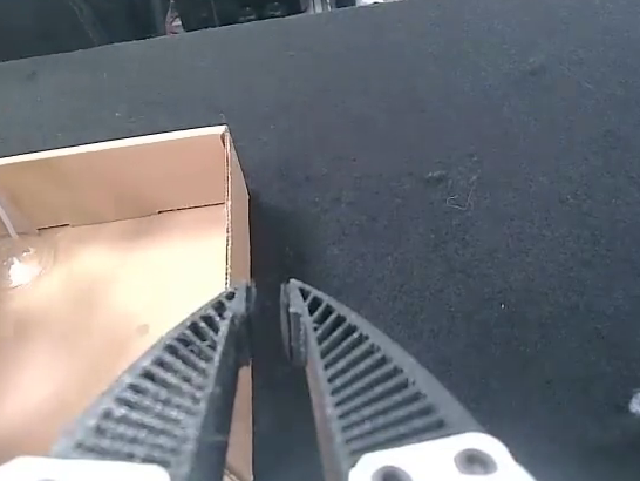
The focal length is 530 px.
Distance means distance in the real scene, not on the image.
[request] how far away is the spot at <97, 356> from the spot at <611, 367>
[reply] It comes to 0.221 m.
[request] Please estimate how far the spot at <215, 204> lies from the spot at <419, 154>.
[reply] approx 0.117 m
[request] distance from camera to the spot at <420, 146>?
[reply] It's about 0.301 m away.
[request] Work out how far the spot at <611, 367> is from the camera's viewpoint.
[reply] Maybe 0.220 m.
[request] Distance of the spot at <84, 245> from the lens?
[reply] Around 0.284 m.
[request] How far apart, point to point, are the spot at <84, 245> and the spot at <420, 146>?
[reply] It comes to 0.193 m.
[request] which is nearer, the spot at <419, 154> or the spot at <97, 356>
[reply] Should be the spot at <97, 356>.
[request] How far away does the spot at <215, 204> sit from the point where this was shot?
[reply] 0.291 m, roughly.
